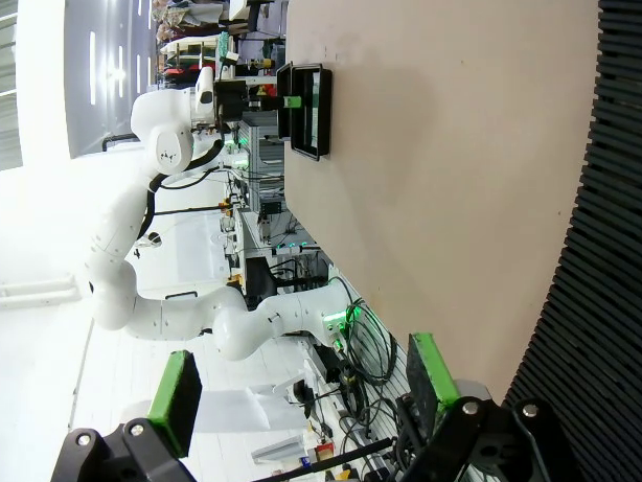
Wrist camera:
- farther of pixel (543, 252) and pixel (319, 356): pixel (319, 356)
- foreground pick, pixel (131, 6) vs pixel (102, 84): pixel (102, 84)
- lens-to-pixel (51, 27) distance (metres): 2.76
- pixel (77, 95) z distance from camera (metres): 3.54
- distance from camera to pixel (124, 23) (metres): 5.12
